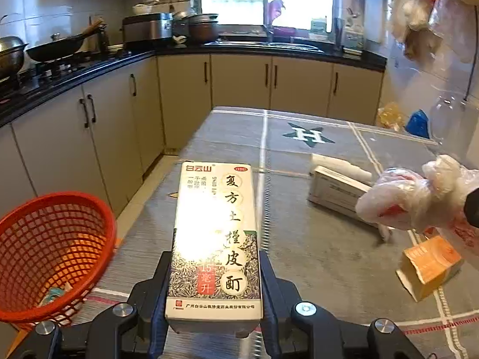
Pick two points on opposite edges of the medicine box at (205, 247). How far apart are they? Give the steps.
Real span ≈ 3.4 cm
Edge pixels: (172, 245), (259, 252)
Span in the image = sqrt((259 - 172)^2 + (252 - 245)^2) = 87 px
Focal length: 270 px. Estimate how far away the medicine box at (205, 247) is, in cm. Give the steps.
Depth = focal length * real span / span in the image = 270 * 3.4 / 87 = 10.6 cm
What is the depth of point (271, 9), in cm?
147.2
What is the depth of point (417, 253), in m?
0.214
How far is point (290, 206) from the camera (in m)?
0.319
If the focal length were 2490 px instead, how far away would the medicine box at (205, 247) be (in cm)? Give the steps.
Depth = focal length * real span / span in the image = 2490 * 3.4 / 87 = 97.3 cm
